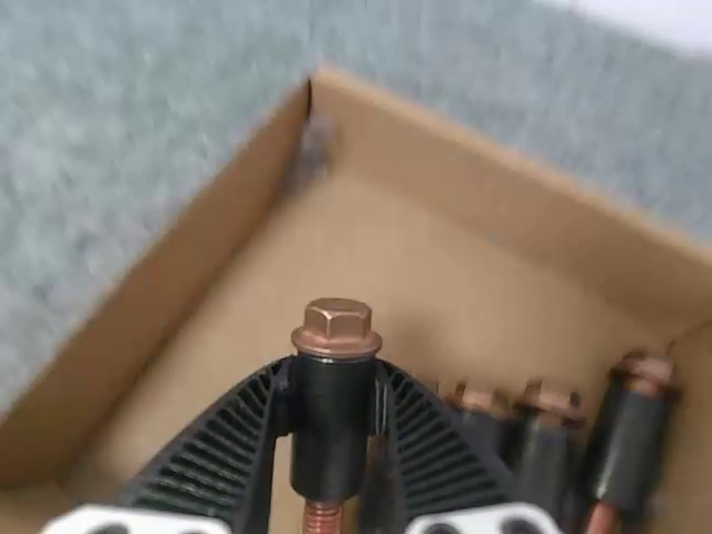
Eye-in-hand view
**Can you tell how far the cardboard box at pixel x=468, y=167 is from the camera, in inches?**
6.2 in.

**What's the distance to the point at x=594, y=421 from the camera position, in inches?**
Roughly 6.3 in from the viewpoint.

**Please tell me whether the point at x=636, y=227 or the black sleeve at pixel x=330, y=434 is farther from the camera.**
My answer is the point at x=636, y=227.

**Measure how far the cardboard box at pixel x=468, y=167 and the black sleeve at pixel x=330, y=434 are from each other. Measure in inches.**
They're about 3.6 in apart.

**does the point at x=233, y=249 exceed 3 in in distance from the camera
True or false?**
True

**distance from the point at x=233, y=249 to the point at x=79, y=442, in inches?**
Best guess: 2.8 in.

